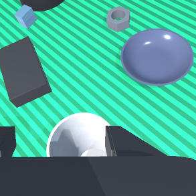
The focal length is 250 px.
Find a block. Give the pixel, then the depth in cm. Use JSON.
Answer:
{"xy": [25, 17], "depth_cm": 45.4}

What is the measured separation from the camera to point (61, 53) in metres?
0.436

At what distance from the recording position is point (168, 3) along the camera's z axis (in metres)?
0.455

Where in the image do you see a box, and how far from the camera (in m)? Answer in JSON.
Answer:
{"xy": [22, 72], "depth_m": 0.393}

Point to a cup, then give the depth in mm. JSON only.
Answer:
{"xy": [78, 136], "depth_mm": 312}

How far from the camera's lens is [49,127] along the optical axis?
0.378 metres

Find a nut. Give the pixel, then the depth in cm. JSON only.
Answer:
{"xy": [116, 15], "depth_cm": 44.7}

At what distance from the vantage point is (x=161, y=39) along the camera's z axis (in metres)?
0.408

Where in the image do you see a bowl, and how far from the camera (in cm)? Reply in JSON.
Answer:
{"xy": [156, 57], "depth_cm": 40.2}

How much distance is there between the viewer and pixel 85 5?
0.481 m

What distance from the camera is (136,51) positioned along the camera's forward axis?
1.345ft

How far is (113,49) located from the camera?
1.397ft

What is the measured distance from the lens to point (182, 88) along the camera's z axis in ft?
1.239
